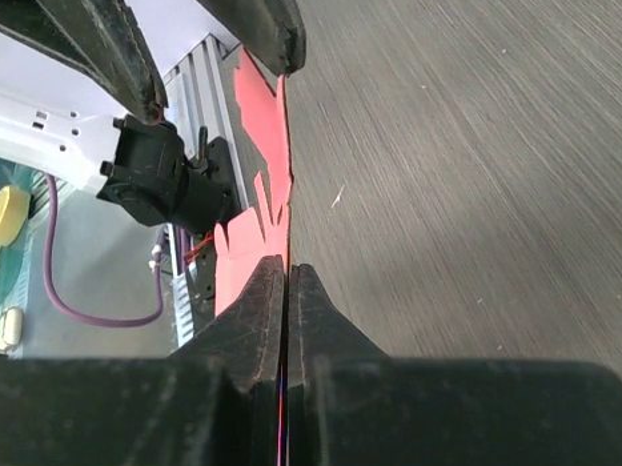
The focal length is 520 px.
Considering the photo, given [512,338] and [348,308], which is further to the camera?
[348,308]

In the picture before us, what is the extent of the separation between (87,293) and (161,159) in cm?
32.1

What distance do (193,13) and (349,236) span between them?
449mm

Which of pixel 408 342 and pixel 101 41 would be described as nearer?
pixel 101 41

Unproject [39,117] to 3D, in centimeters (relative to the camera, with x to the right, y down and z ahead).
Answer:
(-23.1, -9.8, 43.1)

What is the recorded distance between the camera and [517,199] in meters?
0.38

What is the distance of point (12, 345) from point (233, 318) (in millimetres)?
817

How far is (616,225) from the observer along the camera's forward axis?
0.33 meters

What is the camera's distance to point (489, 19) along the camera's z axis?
1.452 ft

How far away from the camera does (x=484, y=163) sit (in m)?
0.40

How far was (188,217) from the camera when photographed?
20.99 inches

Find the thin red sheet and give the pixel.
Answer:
(256,115)

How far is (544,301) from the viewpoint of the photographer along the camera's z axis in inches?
13.45

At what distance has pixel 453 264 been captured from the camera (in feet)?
1.28

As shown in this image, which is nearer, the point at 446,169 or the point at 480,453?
the point at 480,453

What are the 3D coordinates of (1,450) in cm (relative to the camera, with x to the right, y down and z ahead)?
(-1.8, 1.3, 3.1)

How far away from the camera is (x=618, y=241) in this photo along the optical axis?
12.83 inches

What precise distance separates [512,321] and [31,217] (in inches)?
33.82
